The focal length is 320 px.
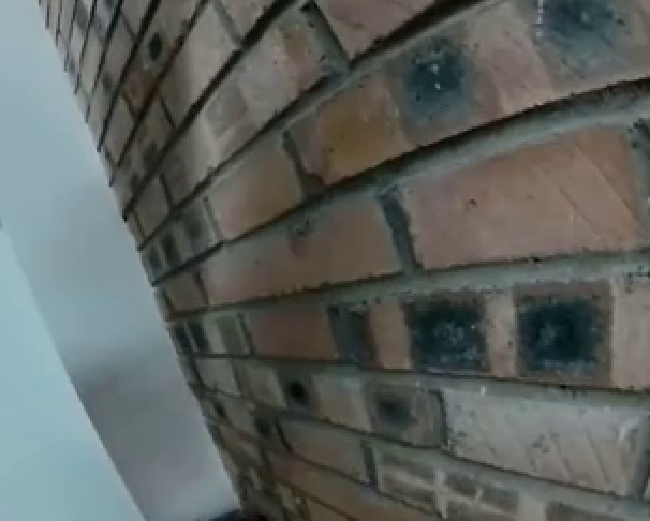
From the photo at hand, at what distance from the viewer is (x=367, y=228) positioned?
211mm

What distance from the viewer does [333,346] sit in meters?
0.252

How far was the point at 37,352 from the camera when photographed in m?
0.423

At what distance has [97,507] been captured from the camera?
0.418 meters

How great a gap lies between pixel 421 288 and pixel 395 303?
0.066ft

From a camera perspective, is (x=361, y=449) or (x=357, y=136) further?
(x=361, y=449)

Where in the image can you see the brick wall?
(545,187)

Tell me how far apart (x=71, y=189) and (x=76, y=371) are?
30.4 centimetres

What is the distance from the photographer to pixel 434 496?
0.213m

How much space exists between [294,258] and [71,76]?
52.0cm

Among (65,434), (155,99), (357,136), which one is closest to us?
(357,136)

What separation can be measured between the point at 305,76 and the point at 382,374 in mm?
197

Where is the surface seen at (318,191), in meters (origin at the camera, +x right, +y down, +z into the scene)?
(-0.003, -0.045, 0.226)

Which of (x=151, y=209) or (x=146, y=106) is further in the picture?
(x=151, y=209)

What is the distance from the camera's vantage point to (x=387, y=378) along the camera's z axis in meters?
0.226

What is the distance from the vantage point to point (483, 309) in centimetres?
17.7

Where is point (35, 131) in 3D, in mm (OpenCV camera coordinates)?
(-436, -253, 405)

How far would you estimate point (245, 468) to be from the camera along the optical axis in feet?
1.417
